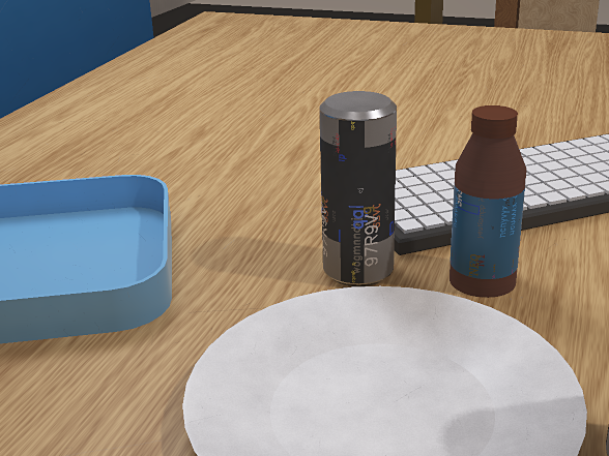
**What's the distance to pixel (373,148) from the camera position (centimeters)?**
57.6cm

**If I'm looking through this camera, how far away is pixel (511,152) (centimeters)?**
56.9cm

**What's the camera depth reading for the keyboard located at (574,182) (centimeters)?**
74.0cm

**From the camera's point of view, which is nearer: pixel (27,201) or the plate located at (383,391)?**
the plate located at (383,391)

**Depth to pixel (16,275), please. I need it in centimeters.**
65.2cm

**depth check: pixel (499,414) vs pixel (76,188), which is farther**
pixel (76,188)

